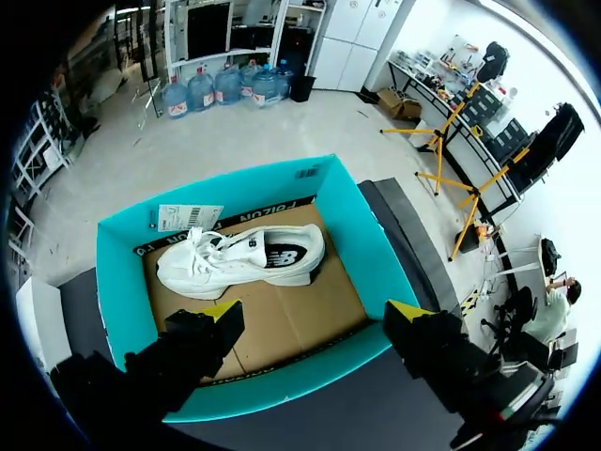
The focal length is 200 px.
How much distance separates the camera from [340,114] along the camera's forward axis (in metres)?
1.983

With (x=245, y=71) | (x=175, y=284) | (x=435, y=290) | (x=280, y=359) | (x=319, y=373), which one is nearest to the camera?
(x=319, y=373)

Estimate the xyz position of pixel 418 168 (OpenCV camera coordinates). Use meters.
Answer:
(1.149, -0.693, 1.890)

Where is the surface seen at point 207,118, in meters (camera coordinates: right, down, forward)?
(-1.073, -1.124, 1.524)

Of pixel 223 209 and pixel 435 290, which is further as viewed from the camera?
pixel 435 290

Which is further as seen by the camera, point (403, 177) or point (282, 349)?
point (403, 177)

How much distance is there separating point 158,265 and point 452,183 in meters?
2.102

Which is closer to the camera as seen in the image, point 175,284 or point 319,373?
point 319,373

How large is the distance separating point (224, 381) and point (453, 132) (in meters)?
3.054

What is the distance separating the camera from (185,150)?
1.322m

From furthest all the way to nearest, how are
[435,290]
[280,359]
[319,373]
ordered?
[435,290] > [280,359] > [319,373]

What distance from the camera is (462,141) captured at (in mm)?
1849

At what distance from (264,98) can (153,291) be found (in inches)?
78.64

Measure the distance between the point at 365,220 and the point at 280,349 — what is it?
0.852 ft

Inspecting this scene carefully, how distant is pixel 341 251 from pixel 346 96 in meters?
2.697

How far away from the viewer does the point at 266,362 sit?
28.0 centimetres

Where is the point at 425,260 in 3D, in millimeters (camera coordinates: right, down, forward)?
(288, 76, 448)

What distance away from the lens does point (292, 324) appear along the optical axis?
0.319 meters

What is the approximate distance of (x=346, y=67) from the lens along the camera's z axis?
1.896 meters

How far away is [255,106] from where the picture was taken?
5.666ft

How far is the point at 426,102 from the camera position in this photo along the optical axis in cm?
212.0

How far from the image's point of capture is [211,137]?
1.436 m

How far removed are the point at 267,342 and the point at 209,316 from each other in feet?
0.884
